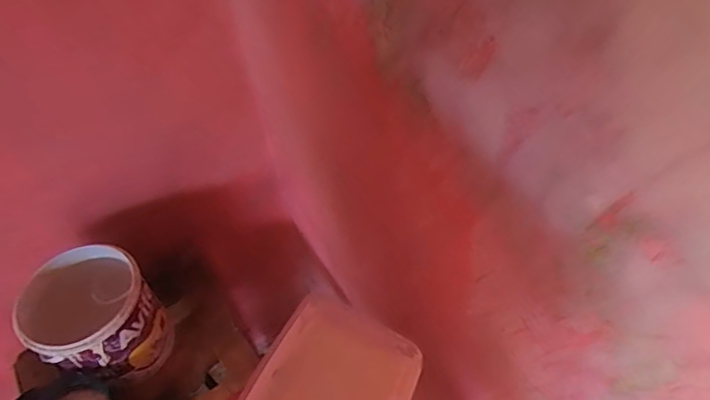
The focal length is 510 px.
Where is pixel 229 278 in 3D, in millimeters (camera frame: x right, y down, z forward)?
(-281, 175, 1142)

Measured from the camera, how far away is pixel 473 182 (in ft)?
1.348

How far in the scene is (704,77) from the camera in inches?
8.26

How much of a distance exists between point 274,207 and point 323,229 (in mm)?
120

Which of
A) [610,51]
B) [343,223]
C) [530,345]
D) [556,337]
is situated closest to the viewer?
[610,51]

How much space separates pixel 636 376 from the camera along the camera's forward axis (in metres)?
0.335

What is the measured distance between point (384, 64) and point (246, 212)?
0.688 m

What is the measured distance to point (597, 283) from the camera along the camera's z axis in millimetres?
328

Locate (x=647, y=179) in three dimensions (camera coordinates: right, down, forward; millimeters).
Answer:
(146, -10, 256)

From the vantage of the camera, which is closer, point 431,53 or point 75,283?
point 431,53

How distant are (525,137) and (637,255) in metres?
0.095

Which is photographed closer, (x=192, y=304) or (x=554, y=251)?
(x=554, y=251)

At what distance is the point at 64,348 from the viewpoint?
0.733 metres

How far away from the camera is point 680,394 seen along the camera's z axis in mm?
306

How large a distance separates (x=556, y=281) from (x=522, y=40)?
175mm

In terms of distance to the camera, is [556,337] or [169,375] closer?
[556,337]

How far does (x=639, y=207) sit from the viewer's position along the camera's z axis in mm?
270

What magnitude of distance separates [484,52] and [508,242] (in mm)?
155

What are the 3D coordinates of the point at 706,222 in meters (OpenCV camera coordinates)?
(0.164, 0.010, 0.240)

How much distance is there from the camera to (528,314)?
427 millimetres

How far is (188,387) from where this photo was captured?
34.37 inches

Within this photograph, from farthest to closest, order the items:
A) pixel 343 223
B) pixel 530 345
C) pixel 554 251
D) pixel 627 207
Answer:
pixel 343 223, pixel 530 345, pixel 554 251, pixel 627 207

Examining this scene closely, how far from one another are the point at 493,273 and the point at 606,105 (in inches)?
8.79
